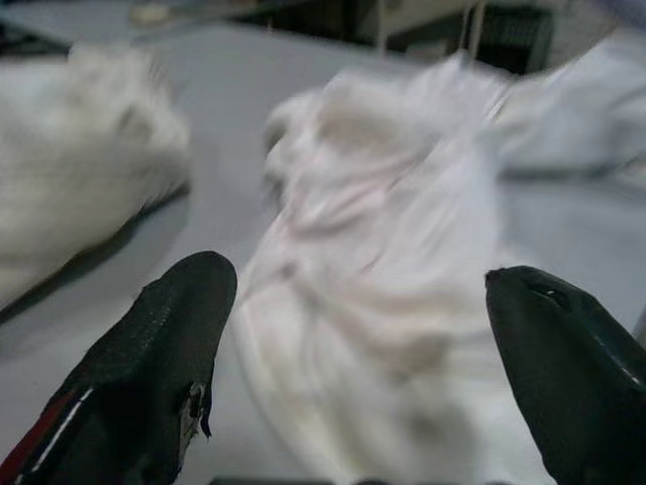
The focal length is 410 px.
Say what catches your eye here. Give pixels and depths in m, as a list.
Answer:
- white cloth [384,302]: 0.168 m

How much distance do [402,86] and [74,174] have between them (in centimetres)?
20.9

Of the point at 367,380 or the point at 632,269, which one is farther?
the point at 632,269

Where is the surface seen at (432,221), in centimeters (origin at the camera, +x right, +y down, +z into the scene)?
(5.4, -1.3, 20.6)

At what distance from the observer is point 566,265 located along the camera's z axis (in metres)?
0.215

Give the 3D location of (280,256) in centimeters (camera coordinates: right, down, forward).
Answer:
(-2.2, 0.4, 19.5)

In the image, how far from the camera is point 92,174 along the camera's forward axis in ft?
0.671

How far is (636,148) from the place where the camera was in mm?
257

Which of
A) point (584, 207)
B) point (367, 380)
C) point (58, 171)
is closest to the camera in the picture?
point (367, 380)

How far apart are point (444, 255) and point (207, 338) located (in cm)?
13.9

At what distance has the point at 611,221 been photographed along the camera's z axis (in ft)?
0.785

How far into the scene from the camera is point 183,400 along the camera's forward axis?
7.1 centimetres

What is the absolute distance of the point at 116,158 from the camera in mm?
212

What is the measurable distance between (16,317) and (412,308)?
21.0 centimetres

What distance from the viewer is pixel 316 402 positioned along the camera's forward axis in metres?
0.149

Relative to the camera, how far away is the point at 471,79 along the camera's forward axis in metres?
0.315

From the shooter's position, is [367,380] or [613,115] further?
[613,115]

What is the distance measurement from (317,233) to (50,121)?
0.148 metres
